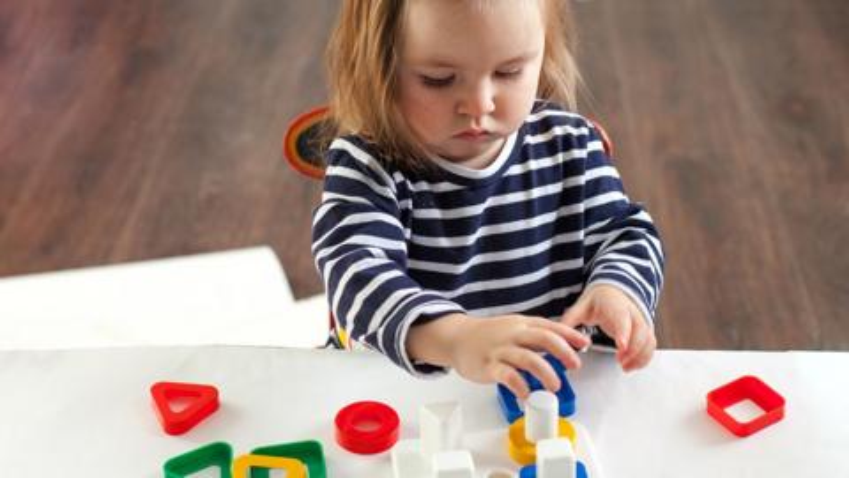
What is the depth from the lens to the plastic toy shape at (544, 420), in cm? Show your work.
Edges: (541, 390), (543, 440)
Real size across the line of sight ≈ 3.1 cm
Size in pixels = √((543 − 541)² + (440 − 390)²) = 50 px
Focal length ≈ 1800 px
Depth = focal length × real size / size in pixels = 1800 × 3.1 / 50 = 111.6 cm
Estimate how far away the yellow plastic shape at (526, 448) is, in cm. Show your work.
Edges: (508, 454), (573, 425)
Real size across the line of sight ≈ 4.6 cm
Size in pixels = √((573 − 508)² + (454 − 425)²) = 71 px
Depth = focal length × real size / size in pixels = 1800 × 4.6 / 71 = 116.6 cm
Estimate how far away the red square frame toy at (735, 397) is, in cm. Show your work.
Edges: (714, 420), (777, 391)
Real size across the line of sight ≈ 4.6 cm
Size in pixels = √((777 − 714)² + (420 − 391)²) = 69 px
Depth = focal length × real size / size in pixels = 1800 × 4.6 / 69 = 120.0 cm
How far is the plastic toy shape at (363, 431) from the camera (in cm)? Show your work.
Edges: (334, 427), (400, 427)
Real size across the line of sight ≈ 4.3 cm
Size in pixels = 400 − 334 = 66 px
Depth = focal length × real size / size in pixels = 1800 × 4.3 / 66 = 117.3 cm
